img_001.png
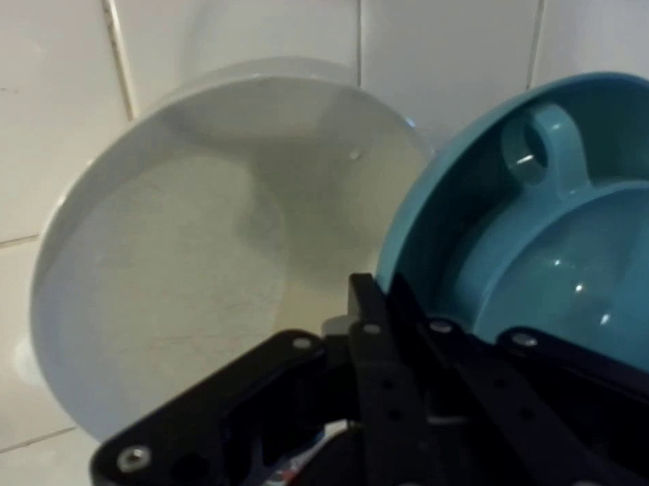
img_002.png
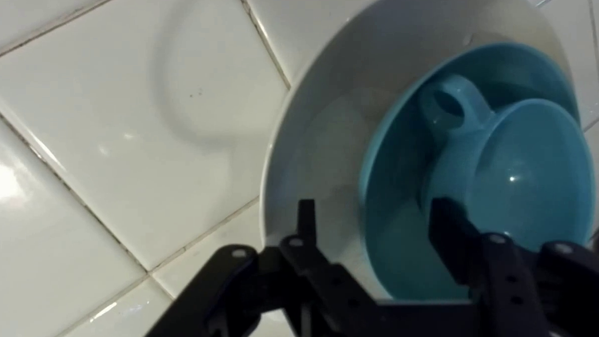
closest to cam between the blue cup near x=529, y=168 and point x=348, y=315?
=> Point x=348, y=315.
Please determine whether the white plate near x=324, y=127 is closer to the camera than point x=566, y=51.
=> Yes.
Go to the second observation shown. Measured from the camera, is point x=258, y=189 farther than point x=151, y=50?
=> Yes.
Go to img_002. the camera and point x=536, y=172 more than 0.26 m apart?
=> No.
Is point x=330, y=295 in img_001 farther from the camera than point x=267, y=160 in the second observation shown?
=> Yes.
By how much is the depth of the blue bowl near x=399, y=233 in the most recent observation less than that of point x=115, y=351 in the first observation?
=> 0.038 m.
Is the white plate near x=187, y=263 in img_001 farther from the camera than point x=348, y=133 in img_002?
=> Yes.
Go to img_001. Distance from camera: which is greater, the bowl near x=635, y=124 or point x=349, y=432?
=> The bowl near x=635, y=124.
